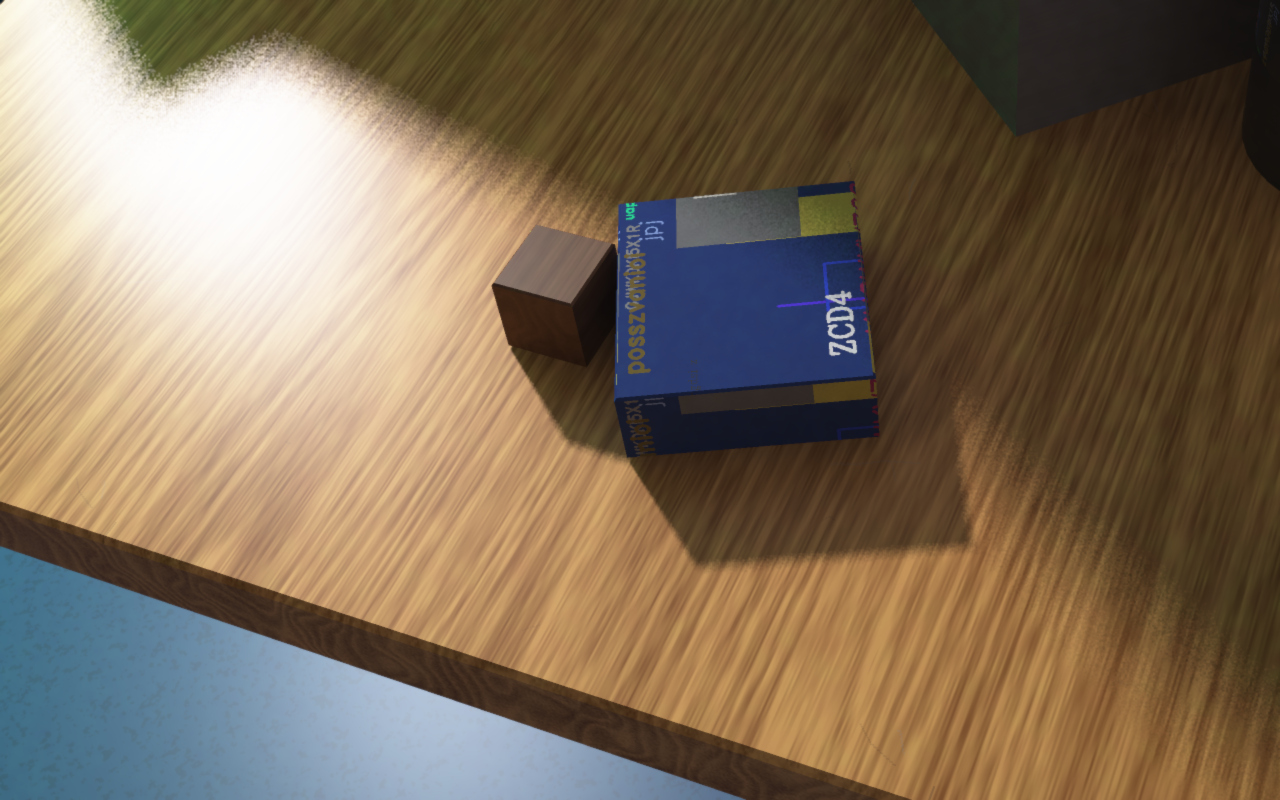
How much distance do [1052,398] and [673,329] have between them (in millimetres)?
118

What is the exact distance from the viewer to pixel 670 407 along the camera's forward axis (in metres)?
0.525

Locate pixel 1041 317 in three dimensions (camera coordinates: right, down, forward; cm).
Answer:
(12.8, -2.6, 55.9)

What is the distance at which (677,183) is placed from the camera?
625 millimetres

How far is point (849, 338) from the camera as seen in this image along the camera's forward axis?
52.6 cm

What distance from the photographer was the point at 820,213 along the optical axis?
0.563 m

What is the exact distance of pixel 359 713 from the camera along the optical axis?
4.756ft

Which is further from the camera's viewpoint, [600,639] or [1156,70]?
[1156,70]

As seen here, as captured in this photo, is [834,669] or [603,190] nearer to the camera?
[834,669]

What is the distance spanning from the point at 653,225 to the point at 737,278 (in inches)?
1.52

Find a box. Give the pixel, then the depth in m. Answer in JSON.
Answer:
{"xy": [743, 322], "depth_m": 0.537}

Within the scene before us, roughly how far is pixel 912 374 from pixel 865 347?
3.4cm

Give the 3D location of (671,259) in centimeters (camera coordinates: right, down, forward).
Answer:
(1.0, -4.5, 55.9)

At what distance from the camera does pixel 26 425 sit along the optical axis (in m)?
0.591

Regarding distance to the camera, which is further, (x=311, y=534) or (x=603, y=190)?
(x=603, y=190)

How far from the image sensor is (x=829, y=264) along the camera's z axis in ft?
1.797

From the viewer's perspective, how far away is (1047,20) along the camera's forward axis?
0.582 m

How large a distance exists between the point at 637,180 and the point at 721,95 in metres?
0.053
